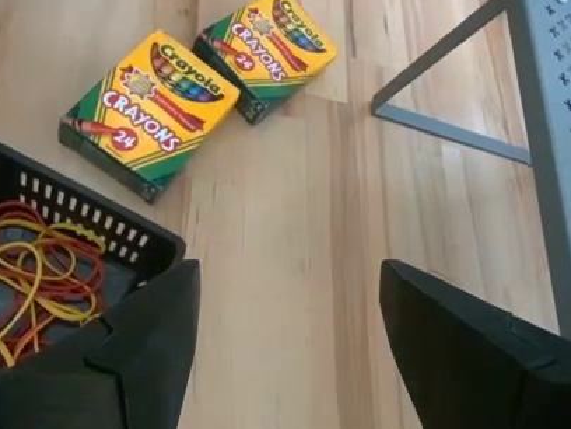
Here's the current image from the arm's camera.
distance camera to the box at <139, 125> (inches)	11.2
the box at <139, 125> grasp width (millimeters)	101
